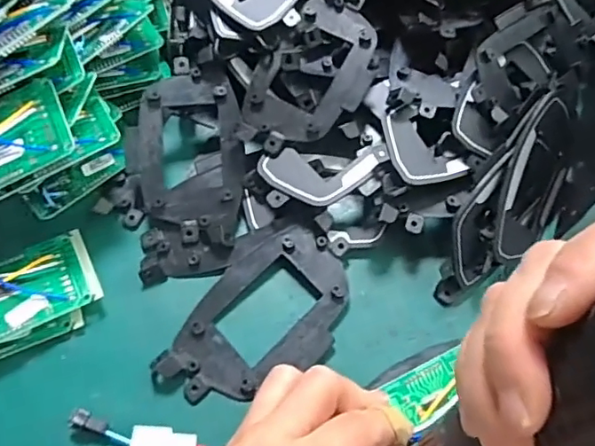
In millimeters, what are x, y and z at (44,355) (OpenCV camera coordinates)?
(-132, 67, 306)

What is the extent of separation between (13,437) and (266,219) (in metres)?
0.17

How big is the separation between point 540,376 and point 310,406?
123 mm

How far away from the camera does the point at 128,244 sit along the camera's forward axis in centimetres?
33.4

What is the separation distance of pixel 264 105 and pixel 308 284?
113 millimetres

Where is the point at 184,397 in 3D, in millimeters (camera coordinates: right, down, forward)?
(-57, 88, 297)

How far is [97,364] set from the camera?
1.003 feet

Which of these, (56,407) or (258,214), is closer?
(56,407)

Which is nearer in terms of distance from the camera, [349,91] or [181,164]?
[349,91]

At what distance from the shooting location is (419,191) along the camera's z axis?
315mm

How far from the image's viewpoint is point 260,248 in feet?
1.06

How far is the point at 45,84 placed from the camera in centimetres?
28.7

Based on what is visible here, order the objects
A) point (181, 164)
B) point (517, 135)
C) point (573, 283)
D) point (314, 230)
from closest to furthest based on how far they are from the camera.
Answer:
1. point (573, 283)
2. point (517, 135)
3. point (314, 230)
4. point (181, 164)

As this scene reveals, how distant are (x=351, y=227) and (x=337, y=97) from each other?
0.08 metres

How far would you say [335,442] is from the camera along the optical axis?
0.23m

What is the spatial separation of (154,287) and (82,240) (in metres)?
0.05

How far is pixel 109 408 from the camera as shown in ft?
0.97

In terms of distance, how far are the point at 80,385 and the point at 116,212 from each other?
9.8 cm

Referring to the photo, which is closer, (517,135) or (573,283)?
(573,283)

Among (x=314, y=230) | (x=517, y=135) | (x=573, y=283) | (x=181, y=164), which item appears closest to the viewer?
(x=573, y=283)

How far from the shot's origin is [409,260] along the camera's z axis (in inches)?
13.00

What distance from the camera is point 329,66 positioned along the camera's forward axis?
1.086 ft

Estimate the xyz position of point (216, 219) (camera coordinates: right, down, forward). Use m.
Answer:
(-0.048, -0.004, 0.328)
